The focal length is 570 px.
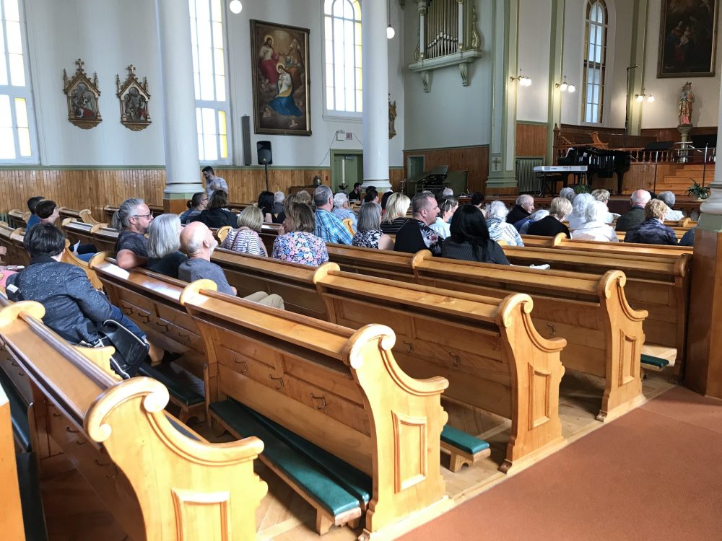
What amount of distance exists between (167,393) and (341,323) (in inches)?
74.7

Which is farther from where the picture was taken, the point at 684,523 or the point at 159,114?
the point at 159,114

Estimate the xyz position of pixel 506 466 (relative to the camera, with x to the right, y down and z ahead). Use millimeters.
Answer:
(638, 859, 2500)

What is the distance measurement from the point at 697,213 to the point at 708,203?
728 centimetres

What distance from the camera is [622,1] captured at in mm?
17766

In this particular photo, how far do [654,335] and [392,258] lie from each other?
1749mm

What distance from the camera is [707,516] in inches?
85.8

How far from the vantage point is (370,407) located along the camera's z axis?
1.94 metres

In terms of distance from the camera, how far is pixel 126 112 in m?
12.9

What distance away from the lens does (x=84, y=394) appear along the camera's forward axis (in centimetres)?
151

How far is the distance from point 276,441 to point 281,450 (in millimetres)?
78

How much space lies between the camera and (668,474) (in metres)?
2.46

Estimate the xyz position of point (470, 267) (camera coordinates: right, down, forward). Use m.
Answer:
(0.64, -0.02, 3.35)

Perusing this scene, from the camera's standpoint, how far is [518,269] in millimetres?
3143

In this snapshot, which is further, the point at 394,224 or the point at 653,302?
the point at 394,224

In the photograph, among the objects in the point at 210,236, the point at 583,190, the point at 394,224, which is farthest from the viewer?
the point at 583,190

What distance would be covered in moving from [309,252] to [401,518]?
238 centimetres

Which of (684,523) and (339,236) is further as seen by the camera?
(339,236)

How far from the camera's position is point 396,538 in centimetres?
206

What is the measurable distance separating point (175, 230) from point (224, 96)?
11467mm

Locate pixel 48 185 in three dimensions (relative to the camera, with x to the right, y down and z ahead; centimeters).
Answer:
(-669, -183, 1223)

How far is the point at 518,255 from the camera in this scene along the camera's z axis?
166 inches

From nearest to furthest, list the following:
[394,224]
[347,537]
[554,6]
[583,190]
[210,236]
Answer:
[347,537] → [210,236] → [394,224] → [583,190] → [554,6]
